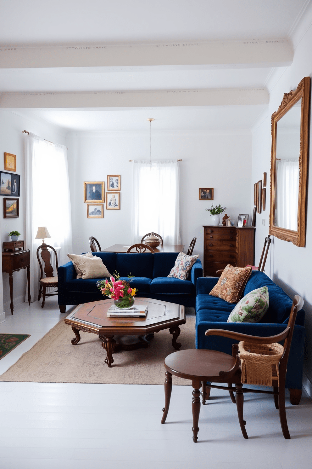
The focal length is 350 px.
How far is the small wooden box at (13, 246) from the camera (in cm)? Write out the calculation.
Edges: (3, 247), (24, 245)
Actual span ≈ 31.1 cm
Span in the image = sqrt((24 - 3)^2 + (247 - 245)^2) = 21 px
Depth = focal length * actual span / span in the image = 350 * 31.1 / 21 = 518.3 cm
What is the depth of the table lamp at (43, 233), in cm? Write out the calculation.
Edges: (35, 237), (51, 237)
Actual span ≈ 26.4 cm
Span in the image = 51 - 35 = 16 px
Depth = focal length * actual span / span in the image = 350 * 26.4 / 16 = 577.5 cm
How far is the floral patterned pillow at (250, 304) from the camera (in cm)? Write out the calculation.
Edges: (266, 286), (235, 322)
Actual span ≈ 37.8 cm
Span in the image = sqrt((266 - 235)^2 + (322 - 286)^2) = 48 px
Depth = focal length * actual span / span in the image = 350 * 37.8 / 48 = 275.6 cm
